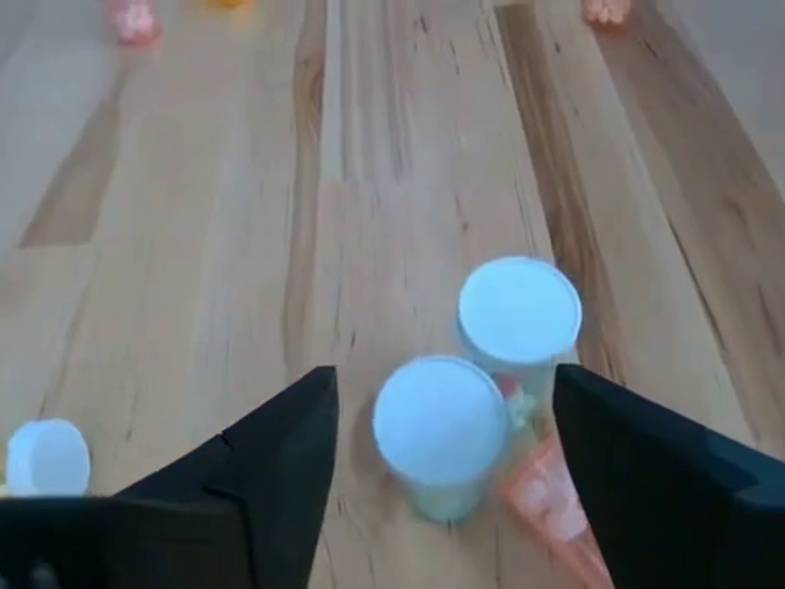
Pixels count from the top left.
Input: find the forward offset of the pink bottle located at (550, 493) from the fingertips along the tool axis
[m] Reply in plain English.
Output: The approach depth from the fingertips to the pink bottle located at (550, 493) is about 0.025 m.
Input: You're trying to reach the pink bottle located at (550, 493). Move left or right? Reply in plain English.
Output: The side of the gripper that the pink bottle located at (550, 493) is on is the right.
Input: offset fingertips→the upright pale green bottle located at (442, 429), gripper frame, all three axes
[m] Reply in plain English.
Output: To touch the upright pale green bottle located at (442, 429), the robot must shift its gripper 0.003 m left, 0.004 m down and 0.009 m back.
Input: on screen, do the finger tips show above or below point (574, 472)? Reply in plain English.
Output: The finger tips appear above point (574, 472) in the camera image.
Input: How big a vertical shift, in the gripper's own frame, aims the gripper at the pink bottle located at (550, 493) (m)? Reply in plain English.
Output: Viewed through the wrist-mounted camera, the pink bottle located at (550, 493) is displaced vertically from the gripper's boresight by 0.050 m down.
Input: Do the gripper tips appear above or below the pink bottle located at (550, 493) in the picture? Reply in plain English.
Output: In the picture, the gripper tips are above the pink bottle located at (550, 493).
